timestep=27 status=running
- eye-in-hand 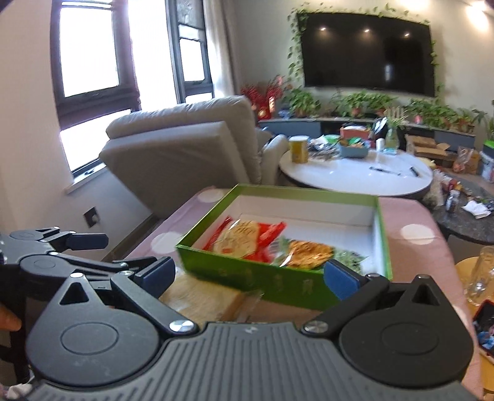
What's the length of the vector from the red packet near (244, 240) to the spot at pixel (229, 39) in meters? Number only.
2.567

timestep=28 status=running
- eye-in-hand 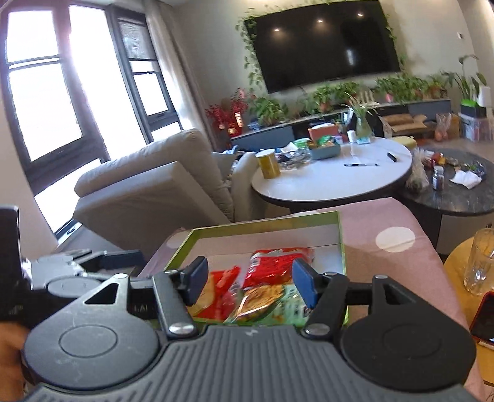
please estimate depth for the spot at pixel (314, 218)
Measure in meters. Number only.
0.363

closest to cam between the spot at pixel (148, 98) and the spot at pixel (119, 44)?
spot at pixel (119, 44)

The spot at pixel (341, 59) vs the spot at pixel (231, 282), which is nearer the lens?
spot at pixel (231, 282)

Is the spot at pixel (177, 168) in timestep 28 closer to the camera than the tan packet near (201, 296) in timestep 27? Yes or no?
no

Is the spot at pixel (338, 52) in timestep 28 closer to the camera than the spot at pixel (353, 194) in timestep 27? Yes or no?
no

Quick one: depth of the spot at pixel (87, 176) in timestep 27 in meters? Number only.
0.933

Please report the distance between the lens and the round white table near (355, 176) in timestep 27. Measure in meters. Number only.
0.848

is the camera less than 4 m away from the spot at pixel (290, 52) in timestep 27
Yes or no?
yes

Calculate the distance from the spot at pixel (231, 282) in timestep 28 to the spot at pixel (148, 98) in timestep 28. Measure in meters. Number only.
2.196

